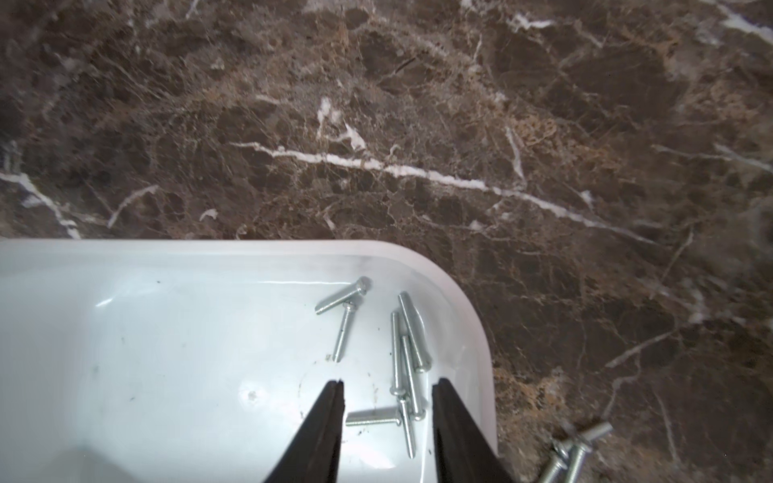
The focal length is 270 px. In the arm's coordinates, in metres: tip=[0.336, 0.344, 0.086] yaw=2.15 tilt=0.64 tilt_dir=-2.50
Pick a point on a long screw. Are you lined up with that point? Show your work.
Long screw: pixel (398, 386)
Where the gripper would land if it went straight down: (390, 355)
Error right in the picture ~ 0.005 m
Error up in the picture ~ -0.016 m
Picture right, in the arm's axes = (cos(yaw), sin(yaw)) = (cos(2.15), sin(2.15)) = (-0.547, 0.837)
Picture up, in the arm's axes = (-sin(yaw), cos(yaw)) = (-0.837, -0.547)
Move = error right * picture right + error up * picture up = 0.005 * (-0.547, 0.837) + (-0.016) * (-0.837, -0.547) = (0.011, 0.013) m
Target = tip + move = (0.336, 0.344) + (0.011, 0.013) = (0.347, 0.357) m
Length of the move = sqrt(0.011**2 + 0.013**2) = 0.017 m
Lined up (within 0.02 m)? 0.017 < 0.02, so yes
